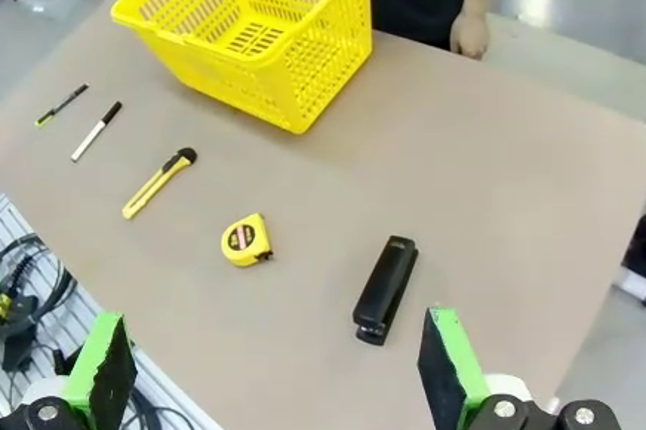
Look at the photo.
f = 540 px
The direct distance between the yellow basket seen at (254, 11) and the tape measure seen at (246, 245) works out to forty-eight centimetres.
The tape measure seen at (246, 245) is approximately six centimetres in width.
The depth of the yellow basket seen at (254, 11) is ninety-five centimetres.
